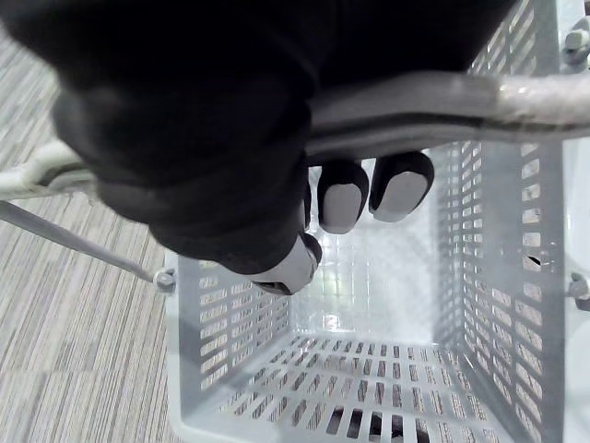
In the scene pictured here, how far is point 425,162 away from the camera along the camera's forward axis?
3.44 inches

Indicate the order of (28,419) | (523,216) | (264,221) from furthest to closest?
(28,419) → (523,216) → (264,221)

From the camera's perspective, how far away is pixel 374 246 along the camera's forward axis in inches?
13.90

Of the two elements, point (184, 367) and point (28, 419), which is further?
point (28, 419)

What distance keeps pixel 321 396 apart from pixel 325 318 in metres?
0.130

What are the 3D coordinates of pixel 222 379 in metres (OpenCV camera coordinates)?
(-0.061, 0.138, 0.263)

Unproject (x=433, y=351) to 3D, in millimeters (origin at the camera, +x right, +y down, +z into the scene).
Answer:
(166, 135, 318)

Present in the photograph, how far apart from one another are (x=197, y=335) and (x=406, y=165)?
24.5 cm

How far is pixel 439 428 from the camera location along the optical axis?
0.209m

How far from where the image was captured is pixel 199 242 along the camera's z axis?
67 mm

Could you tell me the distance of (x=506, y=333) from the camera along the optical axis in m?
0.205

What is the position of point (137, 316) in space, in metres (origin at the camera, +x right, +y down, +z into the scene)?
(-0.337, 0.187, 0.629)

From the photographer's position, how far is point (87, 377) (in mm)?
586

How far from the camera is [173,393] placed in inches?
8.85

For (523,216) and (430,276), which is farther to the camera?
(430,276)

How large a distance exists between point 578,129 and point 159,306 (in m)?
0.701

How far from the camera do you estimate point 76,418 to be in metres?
0.550

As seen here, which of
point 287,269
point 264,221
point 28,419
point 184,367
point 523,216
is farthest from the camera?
point 28,419

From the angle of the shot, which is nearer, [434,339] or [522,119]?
[522,119]

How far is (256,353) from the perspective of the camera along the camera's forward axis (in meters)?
0.323

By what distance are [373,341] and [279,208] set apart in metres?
0.338

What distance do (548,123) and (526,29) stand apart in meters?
0.161
